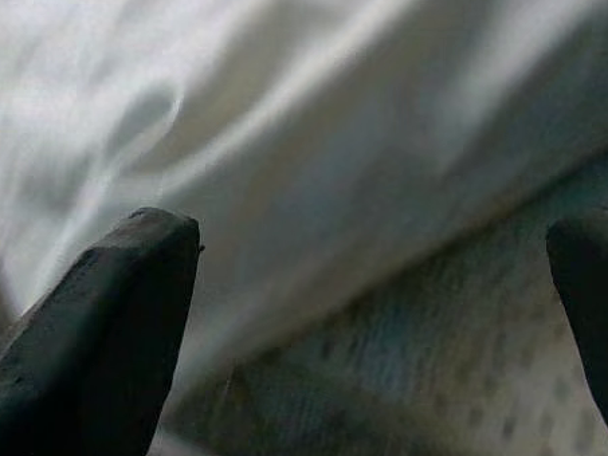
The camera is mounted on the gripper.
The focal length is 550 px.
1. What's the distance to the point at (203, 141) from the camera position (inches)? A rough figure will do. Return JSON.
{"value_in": 6}
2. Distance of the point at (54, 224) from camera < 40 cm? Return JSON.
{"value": true}
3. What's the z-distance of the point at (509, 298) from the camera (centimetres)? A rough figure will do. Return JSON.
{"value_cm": 29}
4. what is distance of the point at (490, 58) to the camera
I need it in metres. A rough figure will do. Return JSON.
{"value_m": 0.21}
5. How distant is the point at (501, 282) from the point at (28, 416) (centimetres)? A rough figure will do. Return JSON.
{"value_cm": 28}
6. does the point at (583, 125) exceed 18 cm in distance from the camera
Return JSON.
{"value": true}
